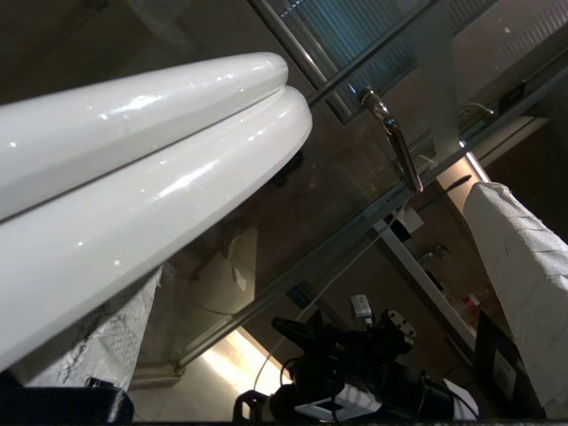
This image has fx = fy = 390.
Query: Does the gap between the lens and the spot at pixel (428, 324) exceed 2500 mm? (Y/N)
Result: N
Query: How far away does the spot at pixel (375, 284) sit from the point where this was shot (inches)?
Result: around 53.0 in
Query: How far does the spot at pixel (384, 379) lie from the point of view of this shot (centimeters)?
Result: around 59.1 cm
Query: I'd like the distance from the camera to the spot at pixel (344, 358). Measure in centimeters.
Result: around 58.4 cm
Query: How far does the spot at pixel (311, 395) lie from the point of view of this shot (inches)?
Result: around 23.8 in
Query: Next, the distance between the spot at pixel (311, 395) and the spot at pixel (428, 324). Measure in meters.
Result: around 0.929 m
